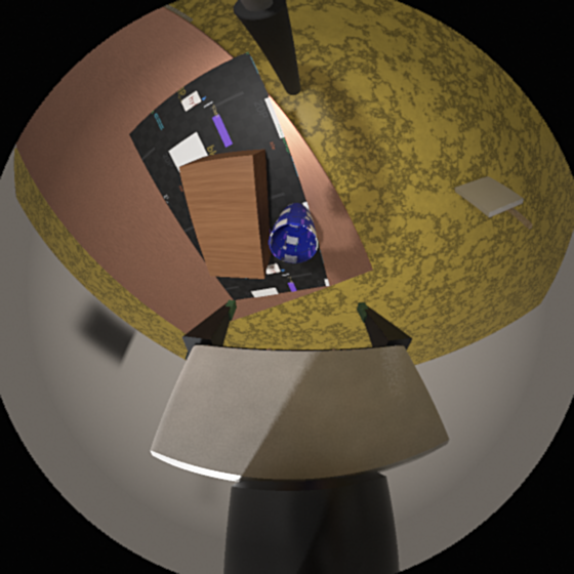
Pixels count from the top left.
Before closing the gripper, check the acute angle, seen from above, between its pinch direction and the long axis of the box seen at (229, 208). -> 89°
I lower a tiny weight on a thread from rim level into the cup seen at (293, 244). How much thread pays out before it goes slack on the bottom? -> 11cm
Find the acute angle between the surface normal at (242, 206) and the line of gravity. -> 0°
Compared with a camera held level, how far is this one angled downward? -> 43°
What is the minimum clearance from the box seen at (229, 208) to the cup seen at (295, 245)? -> 2cm
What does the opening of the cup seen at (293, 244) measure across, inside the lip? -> 8cm
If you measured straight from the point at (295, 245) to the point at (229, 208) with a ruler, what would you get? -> 15cm
